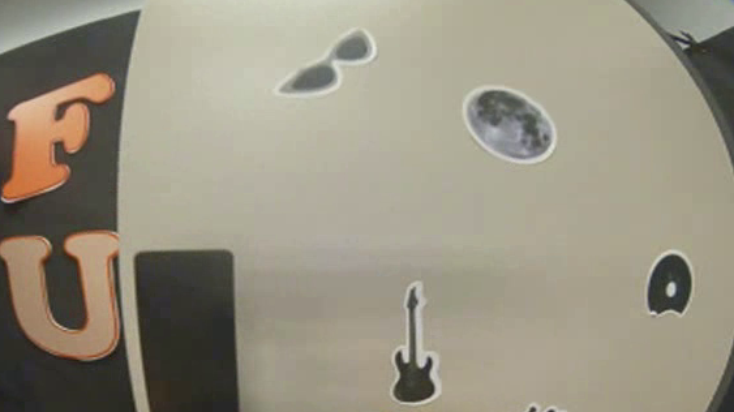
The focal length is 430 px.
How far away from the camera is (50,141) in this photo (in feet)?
2.07

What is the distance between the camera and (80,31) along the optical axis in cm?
68.0

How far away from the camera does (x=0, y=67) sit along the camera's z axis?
0.66 m

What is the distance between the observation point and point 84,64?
66.5 centimetres

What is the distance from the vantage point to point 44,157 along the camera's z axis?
2.052ft

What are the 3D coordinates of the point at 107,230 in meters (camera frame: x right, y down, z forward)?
(-0.423, 0.032, 0.611)

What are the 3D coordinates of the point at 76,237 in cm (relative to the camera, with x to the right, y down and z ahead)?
(-48.4, 4.4, 59.9)

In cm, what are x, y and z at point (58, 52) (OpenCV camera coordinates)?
(-59.4, -41.0, 66.8)

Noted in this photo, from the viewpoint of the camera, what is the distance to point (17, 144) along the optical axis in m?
0.63

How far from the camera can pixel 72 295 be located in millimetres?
589

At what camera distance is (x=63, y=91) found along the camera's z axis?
0.65m

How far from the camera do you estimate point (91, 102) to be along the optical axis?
65.0 centimetres

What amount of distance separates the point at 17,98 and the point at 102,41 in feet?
0.75
